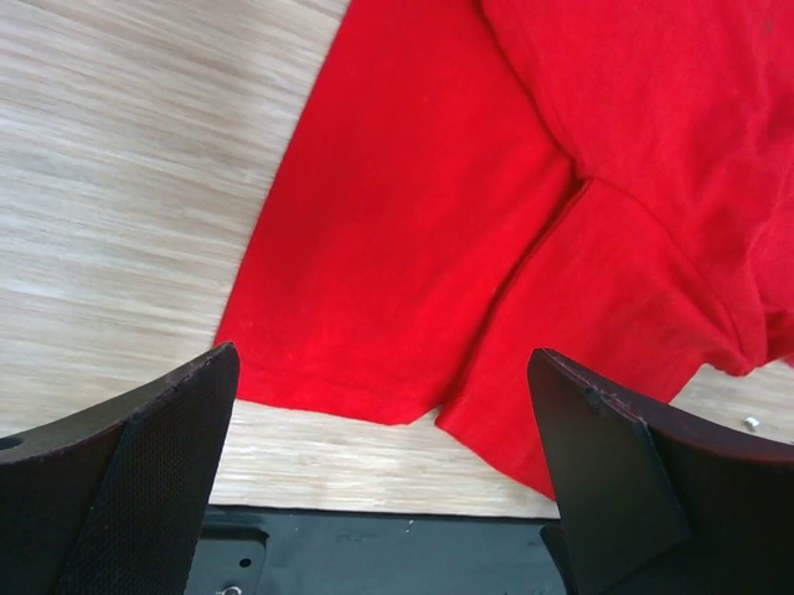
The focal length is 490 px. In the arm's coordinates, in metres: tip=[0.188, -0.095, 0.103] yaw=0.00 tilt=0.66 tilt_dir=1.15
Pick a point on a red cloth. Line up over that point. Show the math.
Red cloth: pixel (453, 226)
Going straight down, the gripper lands at: (330, 286)
Error right in the image ≈ 0.062 m
Error up in the image ≈ 0.027 m
Image right, in the arm's axes = (cos(yaw), sin(yaw)) = (cos(0.00), sin(0.00)) = (1.000, 0.000)
Image up, in the arm's axes = (-sin(yaw), cos(yaw)) = (0.000, 1.000)
Move = error right × image right + error up × image up = 0.062 × (1.000, 0.000) + 0.027 × (0.000, 1.000) = (0.062, 0.027) m
New position = tip + move = (0.188, -0.095) + (0.062, 0.027) = (0.250, -0.068) m
Distance to move = √(0.062² + 0.027²) = 0.068 m
Lined up before the move (within 0.02 m)? 0.068 ≥ 0.02, so no
